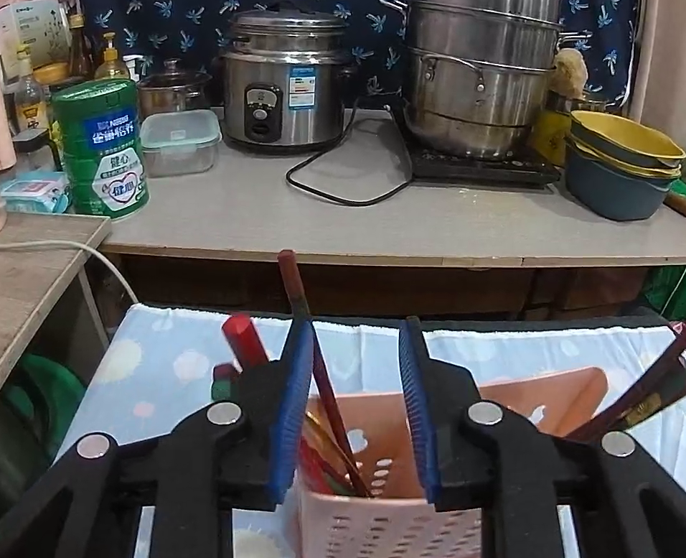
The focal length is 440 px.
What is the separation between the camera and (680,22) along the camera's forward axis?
2.283ft

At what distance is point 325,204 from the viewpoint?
0.65 meters

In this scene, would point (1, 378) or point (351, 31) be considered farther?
point (351, 31)

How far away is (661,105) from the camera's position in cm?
83.8

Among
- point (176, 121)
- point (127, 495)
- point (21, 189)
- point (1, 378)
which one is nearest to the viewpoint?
point (127, 495)

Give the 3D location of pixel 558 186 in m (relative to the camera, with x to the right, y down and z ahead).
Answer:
(0.417, -0.168, 0.767)

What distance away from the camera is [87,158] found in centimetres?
51.3

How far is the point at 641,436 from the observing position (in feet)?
1.14

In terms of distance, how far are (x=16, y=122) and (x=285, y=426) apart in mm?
899

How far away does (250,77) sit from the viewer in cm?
70.1

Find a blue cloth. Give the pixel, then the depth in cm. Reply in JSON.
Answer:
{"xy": [181, 380], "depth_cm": 38.3}

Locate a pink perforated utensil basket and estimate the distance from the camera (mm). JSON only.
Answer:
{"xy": [390, 531], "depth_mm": 201}

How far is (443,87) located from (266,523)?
2.149 ft

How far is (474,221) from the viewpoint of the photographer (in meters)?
0.64

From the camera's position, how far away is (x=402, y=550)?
0.739ft

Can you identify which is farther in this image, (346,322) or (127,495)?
(346,322)

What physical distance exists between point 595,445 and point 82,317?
67.9 cm

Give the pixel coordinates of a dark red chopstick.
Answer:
(296, 301)

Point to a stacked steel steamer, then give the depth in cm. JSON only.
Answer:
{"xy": [483, 64], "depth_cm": 60.4}

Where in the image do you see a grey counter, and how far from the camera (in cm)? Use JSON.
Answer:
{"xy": [425, 221], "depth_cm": 62.6}

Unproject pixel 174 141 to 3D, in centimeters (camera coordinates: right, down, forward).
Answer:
(-28.1, -21.8, 66.5)

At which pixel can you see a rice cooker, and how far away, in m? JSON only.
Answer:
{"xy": [280, 85], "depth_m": 0.703}

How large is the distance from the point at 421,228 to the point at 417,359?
52.4 centimetres
